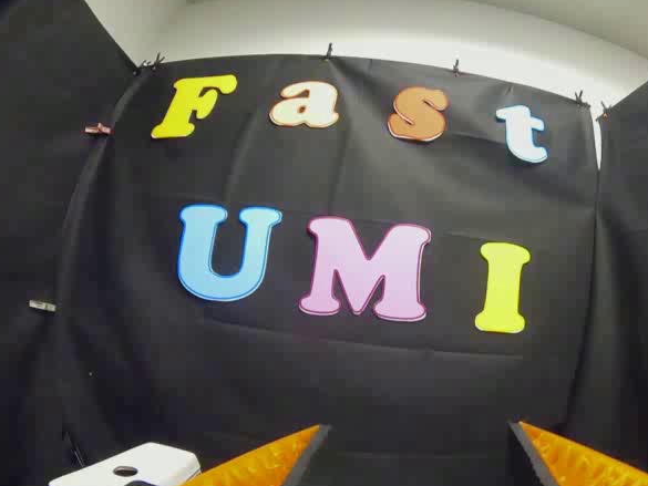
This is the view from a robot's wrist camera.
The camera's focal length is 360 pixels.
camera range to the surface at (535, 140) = 112 cm
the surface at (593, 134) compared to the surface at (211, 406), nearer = The surface at (211, 406)
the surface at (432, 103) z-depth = 119 cm
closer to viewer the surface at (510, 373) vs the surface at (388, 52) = The surface at (510, 373)
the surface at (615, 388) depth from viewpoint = 71 cm
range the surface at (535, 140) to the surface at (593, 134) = 31 cm
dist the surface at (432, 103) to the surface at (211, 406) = 135 cm
